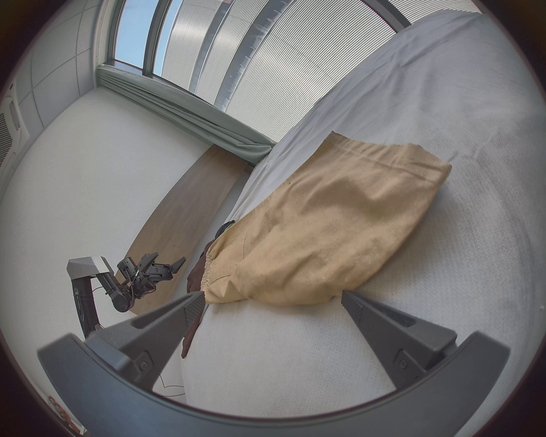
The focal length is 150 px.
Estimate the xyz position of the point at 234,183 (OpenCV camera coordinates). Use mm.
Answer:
(-323, -302, 1228)

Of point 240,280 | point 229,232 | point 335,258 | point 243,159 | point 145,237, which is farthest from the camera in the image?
point 243,159

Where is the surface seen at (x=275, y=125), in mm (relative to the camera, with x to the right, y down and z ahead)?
(35, -773, 1096)

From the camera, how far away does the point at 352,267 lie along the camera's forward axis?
0.288ft

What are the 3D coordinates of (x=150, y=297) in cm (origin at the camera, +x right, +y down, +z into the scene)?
(-73.8, 47.4, 66.7)

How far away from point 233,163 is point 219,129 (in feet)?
1.081

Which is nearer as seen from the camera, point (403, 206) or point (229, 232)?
point (403, 206)

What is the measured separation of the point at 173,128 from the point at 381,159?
65.33 inches

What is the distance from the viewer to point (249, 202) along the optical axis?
0.612 metres

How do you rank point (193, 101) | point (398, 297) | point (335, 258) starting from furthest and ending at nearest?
point (193, 101), point (335, 258), point (398, 297)

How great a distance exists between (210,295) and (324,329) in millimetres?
273

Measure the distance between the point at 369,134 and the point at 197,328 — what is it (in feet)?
1.994

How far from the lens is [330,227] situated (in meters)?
0.123

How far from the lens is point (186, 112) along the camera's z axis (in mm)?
984

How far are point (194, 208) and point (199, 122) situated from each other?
0.735 m

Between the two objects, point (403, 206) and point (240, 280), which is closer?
point (403, 206)

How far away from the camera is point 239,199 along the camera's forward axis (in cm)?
99.9

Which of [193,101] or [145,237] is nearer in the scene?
[145,237]

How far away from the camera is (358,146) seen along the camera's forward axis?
0.526ft

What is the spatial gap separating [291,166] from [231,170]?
99.0 centimetres

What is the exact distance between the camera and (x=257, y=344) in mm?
139

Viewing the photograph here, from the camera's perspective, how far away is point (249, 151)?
1.181 metres

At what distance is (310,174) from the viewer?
0.238m
